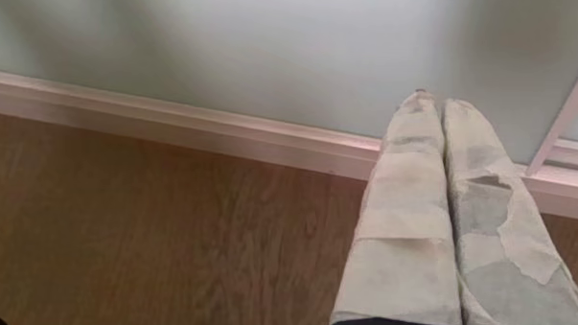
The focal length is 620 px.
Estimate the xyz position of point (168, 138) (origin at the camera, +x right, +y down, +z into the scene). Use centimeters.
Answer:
(-14.5, -2.9, 79.1)

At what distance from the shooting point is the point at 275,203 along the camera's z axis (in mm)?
755

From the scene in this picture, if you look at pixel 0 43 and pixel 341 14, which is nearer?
pixel 341 14

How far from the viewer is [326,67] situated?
0.585m

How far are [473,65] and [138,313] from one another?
0.454 metres

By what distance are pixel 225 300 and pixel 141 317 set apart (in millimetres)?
93

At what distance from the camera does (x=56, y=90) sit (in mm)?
774

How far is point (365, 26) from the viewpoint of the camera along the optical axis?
1.679 feet

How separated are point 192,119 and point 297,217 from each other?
169 mm

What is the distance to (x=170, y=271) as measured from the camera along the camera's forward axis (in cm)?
73.2

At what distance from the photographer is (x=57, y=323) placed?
0.719 m

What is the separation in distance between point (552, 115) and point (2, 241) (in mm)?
633

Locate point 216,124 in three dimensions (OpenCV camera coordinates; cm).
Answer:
(-8.2, -4.4, 74.1)

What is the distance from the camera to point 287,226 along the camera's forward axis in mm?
741

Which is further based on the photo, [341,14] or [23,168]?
[23,168]

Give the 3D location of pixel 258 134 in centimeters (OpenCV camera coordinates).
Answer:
(-3.3, -3.2, 73.3)

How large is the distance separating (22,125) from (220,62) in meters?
0.344

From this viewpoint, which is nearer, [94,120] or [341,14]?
[341,14]

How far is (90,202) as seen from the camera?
2.559 feet

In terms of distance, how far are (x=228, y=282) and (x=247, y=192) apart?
112 mm

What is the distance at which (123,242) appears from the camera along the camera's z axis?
753mm
